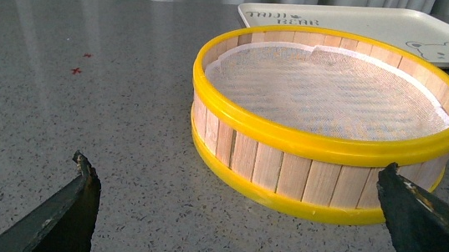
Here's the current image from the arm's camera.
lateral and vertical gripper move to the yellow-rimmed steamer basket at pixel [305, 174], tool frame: 5.3 cm to the right, 7.0 cm down
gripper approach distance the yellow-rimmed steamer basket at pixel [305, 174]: 8.4 cm
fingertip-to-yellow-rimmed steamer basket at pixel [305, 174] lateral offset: 5.3 cm to the right
